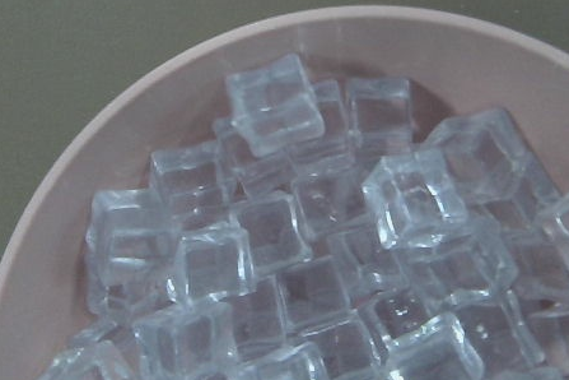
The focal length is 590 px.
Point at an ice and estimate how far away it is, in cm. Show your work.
Pixel: (273, 98)
Edges: (232, 120), (313, 93)
Span in the image = sqrt((313 - 232)^2 + (120 - 93)^2) = 85 px
Physical span ≈ 2.5 cm
Depth = focal length * physical span / span in the image = 590 * 2.5 / 85 = 17.4 cm
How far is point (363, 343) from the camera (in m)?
0.18
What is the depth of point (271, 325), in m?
0.18
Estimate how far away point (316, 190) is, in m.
0.18
